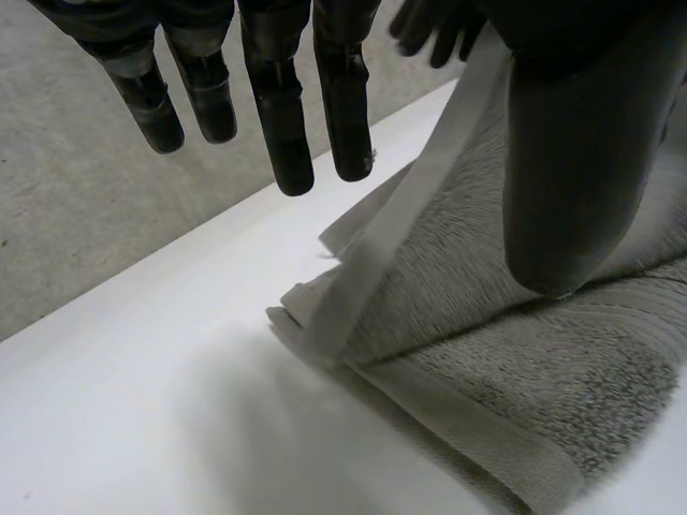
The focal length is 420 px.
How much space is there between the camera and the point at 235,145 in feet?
2.147

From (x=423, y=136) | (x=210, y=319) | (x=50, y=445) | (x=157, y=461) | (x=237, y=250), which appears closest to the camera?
(x=157, y=461)

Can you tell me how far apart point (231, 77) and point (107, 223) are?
0.922ft

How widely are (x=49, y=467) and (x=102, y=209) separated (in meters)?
0.401

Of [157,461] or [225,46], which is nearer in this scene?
[157,461]

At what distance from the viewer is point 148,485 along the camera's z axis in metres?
0.198

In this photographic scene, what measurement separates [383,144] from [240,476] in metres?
0.539

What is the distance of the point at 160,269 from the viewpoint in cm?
50.2

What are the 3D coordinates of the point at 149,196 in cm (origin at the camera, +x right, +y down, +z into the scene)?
(-27.5, -9.1, 59.2)

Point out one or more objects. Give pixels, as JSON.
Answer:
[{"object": "hem band", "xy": [397, 225]}]

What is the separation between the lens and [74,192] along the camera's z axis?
53.8 centimetres

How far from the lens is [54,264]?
53.5 centimetres

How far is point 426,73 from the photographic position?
34.28 inches

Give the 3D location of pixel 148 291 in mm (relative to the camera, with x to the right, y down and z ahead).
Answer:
(-209, 32, 448)

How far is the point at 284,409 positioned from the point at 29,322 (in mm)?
488

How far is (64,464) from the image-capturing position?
0.778ft

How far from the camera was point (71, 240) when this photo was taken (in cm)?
54.3

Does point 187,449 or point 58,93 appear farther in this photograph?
point 58,93
